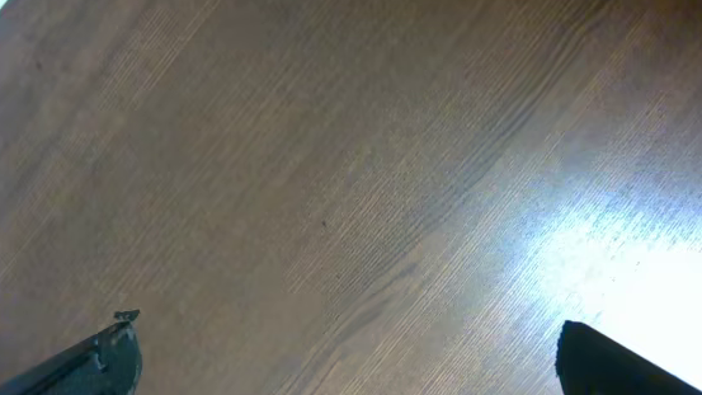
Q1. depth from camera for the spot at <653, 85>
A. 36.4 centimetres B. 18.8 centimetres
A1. A

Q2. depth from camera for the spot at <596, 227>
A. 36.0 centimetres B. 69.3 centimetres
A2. A

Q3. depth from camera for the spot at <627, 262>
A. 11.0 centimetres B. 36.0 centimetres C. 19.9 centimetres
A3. B

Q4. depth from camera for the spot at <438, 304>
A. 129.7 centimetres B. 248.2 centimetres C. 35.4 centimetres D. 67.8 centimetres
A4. C

